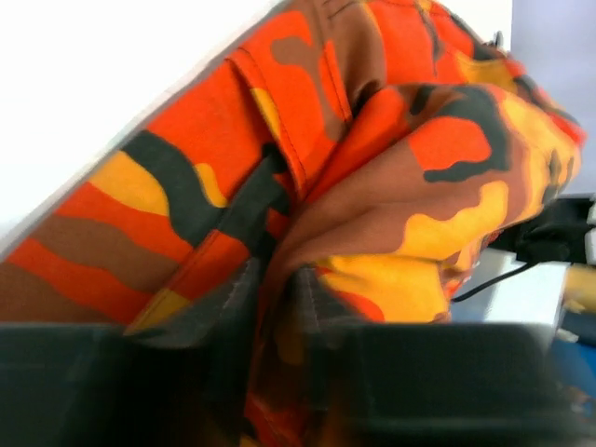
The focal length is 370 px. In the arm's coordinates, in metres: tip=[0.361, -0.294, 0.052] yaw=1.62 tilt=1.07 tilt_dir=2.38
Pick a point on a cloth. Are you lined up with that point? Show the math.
Cloth: at (363, 142)
Spot straight below the gripper: (268, 265)
Gap right in the picture ≈ 0.051 m
Gap up in the picture ≈ 0.050 m
Picture right, in the arm's axes = (cos(yaw), sin(yaw)) = (cos(1.62), sin(1.62)) = (-0.049, 0.999)
Picture up, in the arm's axes = (-sin(yaw), cos(yaw)) = (-0.999, -0.049)
Move = gap right × picture right + gap up × picture up = 0.051 × (-0.049, 0.999) + 0.050 × (-0.999, -0.049) = (-0.052, 0.048) m
New position = tip + move = (0.361, -0.294) + (-0.052, 0.048) = (0.309, -0.246) m
Distance to move = √((-0.052)² + 0.048²) = 0.071 m
Lined up (within 0.02 m)? 0.071 ≥ 0.02, so no
